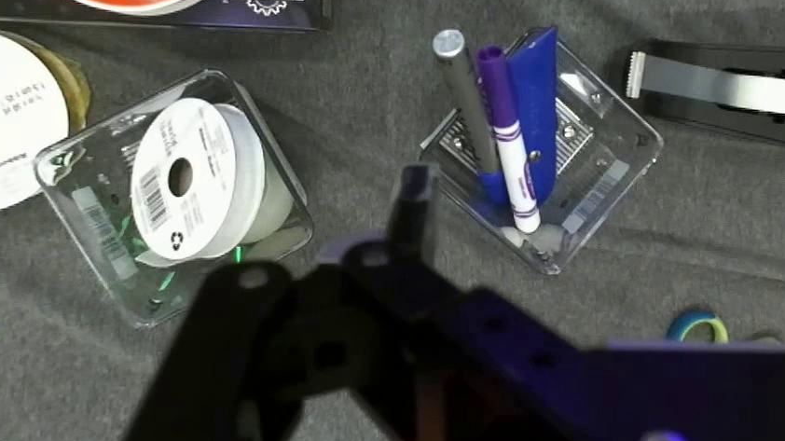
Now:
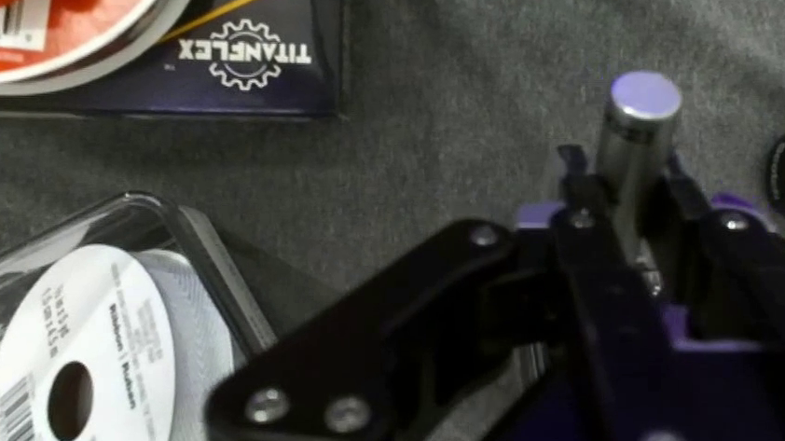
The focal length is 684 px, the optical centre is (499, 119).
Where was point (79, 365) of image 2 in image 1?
[184, 159]
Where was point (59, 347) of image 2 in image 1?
[172, 151]
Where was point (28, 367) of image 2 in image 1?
[155, 162]
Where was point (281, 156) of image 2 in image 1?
[289, 53]
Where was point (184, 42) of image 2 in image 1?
out of view
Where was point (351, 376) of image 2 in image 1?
on the gripper
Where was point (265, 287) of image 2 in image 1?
[281, 133]
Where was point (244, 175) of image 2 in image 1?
[267, 65]
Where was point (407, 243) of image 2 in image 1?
[368, 110]
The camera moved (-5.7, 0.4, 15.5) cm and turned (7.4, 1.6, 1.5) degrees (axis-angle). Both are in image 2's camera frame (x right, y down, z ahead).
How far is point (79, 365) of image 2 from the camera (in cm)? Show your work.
Same point in image 1: (184, 159)
Lens distortion: small
Without the rotation = (184, 159) rotated by (-7.4, -1.6, -1.5) degrees = (157, 259)
Disparity in y = 259 - 365 = -106 px
Pixels from centre = 259 - 119 = 140 px
Depth = (focal length × move down - pixels from centre × move ahead) / disparity = (684 × 0.4 - 140 × 15.5) / (-106) = (273.6 - 2170) / (-106) = -1896.4 / (-106) = 17.9 cm
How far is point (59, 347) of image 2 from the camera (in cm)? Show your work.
Same point in image 1: (172, 151)
Lens distortion: small
Without the rotation = (172, 151) rotated by (-7.4, -1.6, -1.5) degrees = (145, 251)
Disparity in y = 251 - 347 = -96 px
Pixels from centre = 251 - 119 = 132 px
Depth = (focal length × move down - pixels from centre × move ahead) / disparity = (684 × 0.4 - 132 × 15.5) / (-96) = (273.6 - 2046) / (-96) = -1772.4 / (-96) = 18.5 cm
